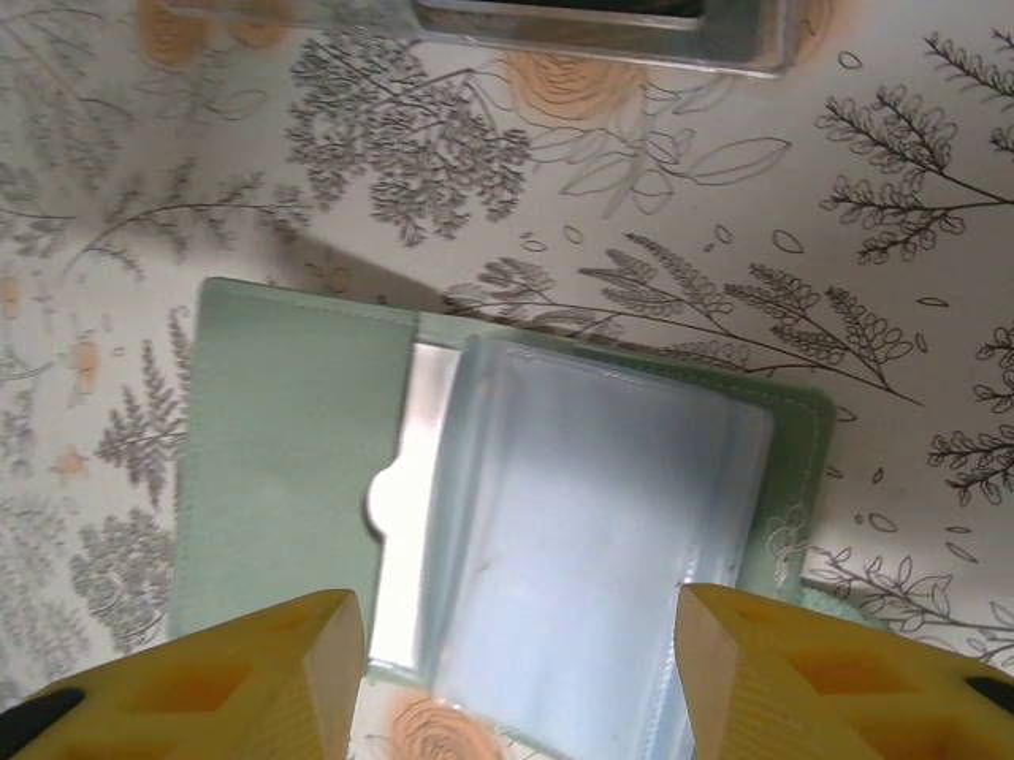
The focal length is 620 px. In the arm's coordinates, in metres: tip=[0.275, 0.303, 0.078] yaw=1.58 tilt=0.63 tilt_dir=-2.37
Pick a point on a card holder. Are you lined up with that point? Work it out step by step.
Card holder: at (602, 523)
Where the gripper would land if it went straight down: (626, 530)
Offset right in the picture ~ -0.006 m
Offset up in the picture ~ 0.002 m
Picture right, in the arm's axes = (cos(yaw), sin(yaw)) = (cos(1.58), sin(1.58)) = (-0.009, 1.000)
Picture up, in the arm's axes = (-sin(yaw), cos(yaw)) = (-1.000, -0.009)
Move = offset right * picture right + offset up * picture up = -0.006 * (-0.009, 1.000) + 0.002 * (-1.000, -0.009) = (-0.002, -0.006) m
Target = tip + move = (0.275, 0.303) + (-0.002, -0.006) = (0.273, 0.297) m
Length of the move = sqrt((-0.002)**2 + (-0.006)**2) = 0.006 m
Lined up (within 0.02 m)? 0.006 < 0.02, so yes
